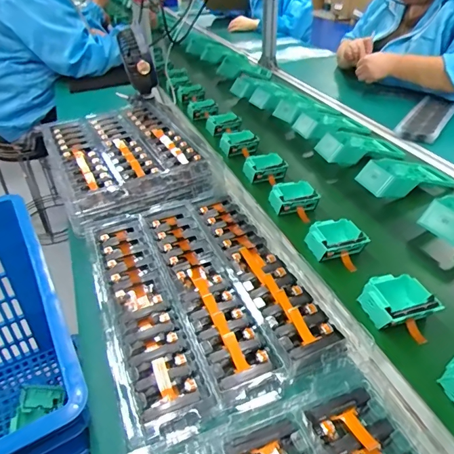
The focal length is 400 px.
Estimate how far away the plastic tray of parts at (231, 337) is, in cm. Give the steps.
Opposite edges: (118, 393), (343, 337)
Real size ~ 31.4 cm
Size in pixels = sqrt((343 - 118)**2 + (393 - 337)**2) = 232 px
Distance = focal length * real size / size in pixels = 400 * 31.4 / 232 = 54.1 cm
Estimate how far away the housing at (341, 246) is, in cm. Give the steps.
Opposite edges: (310, 226), (361, 251)
Real size ~ 8.8 cm
Size in pixels = sqrt((361 - 310)**2 + (251 - 226)**2) = 57 px
Distance = focal length * real size / size in pixels = 400 * 8.8 / 57 = 61.8 cm
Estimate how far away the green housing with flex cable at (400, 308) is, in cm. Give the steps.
Opposite edges: (358, 301), (425, 337)
Real size ~ 9.9 cm
Size in pixels = sqrt((425 - 358)**2 + (337 - 301)**2) = 76 px
Distance = focal length * real size / size in pixels = 400 * 9.9 / 76 = 52.1 cm
